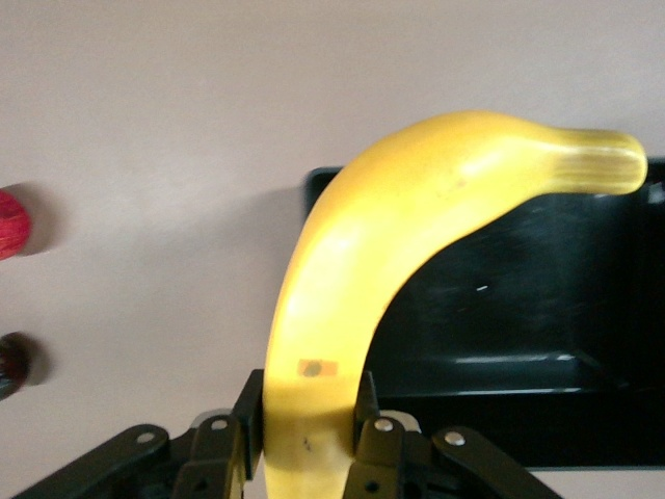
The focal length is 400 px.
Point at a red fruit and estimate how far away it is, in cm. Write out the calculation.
Position in the image: (15, 218)
Edges: (15, 200), (15, 254)
Size in pixels = 254 - 200 = 54 px
True size ≈ 5.0 cm
Distance from the camera = focal length · true size / size in pixels = 400 · 5.0 / 54 = 37.0 cm
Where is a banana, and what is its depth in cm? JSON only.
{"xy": [432, 182], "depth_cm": 11.3}
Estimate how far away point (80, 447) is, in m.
0.44
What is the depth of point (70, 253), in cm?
39.8
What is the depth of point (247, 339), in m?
0.41
